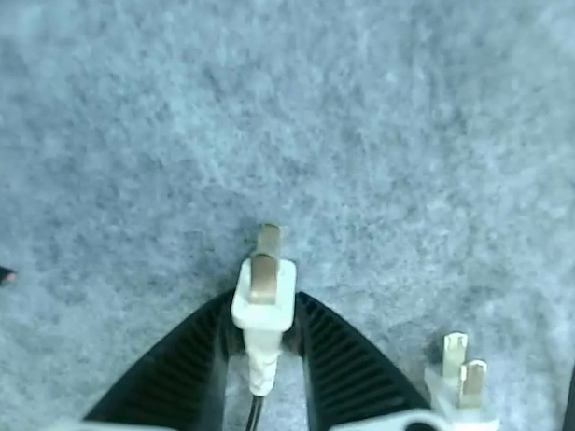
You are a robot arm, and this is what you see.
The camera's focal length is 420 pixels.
1. Calculate the distance from the white two-prong plug located at (x=262, y=292) to the spot at pixel (x=227, y=363). [centimetres] No need to be exact.
2 centimeters
2. Estimate the distance from the camera to the white two-prong plug located at (x=262, y=292). [centimetres] No need to be exact.
10 centimeters
3. If you measured from the camera, would the spot at pixel (x=248, y=77) or the spot at pixel (x=454, y=304) be closer?
the spot at pixel (x=248, y=77)
4. Report the depth value at the spot at pixel (x=329, y=273). [centimetres] No need to be exact.
12 centimeters
